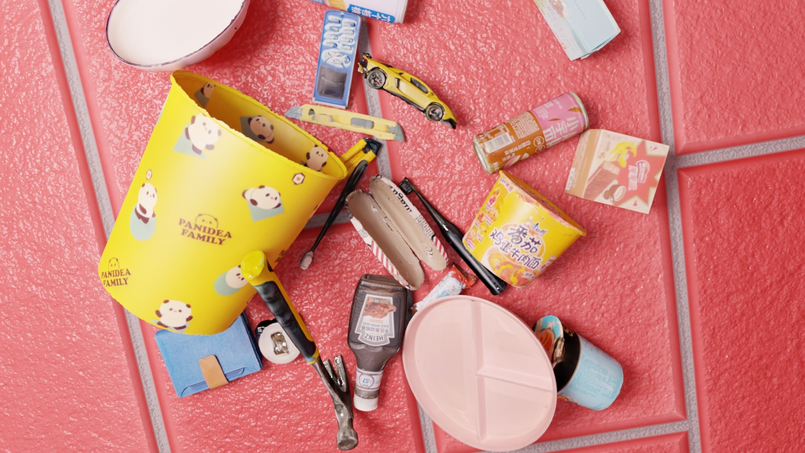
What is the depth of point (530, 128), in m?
0.750
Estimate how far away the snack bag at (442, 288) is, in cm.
82.9
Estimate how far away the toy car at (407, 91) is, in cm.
76.3
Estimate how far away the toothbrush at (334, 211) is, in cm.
80.9
